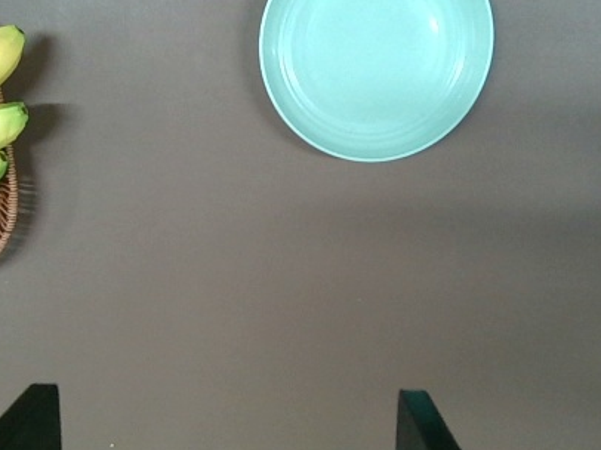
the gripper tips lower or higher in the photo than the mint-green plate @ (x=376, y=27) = lower
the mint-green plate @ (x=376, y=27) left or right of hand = right
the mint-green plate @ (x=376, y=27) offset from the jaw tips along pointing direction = 35.3 cm
